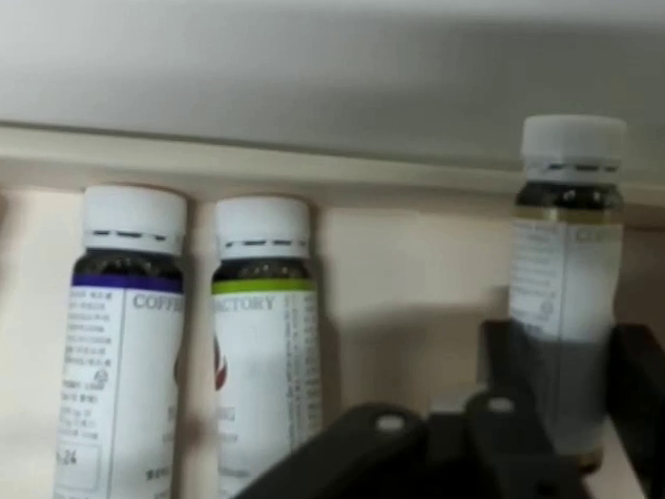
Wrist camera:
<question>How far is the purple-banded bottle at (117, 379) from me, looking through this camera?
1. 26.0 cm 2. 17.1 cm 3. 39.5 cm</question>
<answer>2. 17.1 cm</answer>
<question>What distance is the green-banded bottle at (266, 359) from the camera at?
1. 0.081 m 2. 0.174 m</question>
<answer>2. 0.174 m</answer>
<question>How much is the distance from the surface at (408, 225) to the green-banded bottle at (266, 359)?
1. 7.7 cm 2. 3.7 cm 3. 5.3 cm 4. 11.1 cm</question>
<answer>3. 5.3 cm</answer>
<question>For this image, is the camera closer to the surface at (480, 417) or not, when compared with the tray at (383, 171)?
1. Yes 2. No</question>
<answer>1. Yes</answer>
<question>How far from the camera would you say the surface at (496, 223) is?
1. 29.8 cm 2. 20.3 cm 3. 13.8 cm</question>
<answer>2. 20.3 cm</answer>
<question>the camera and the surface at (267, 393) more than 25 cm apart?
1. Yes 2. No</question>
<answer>2. No</answer>
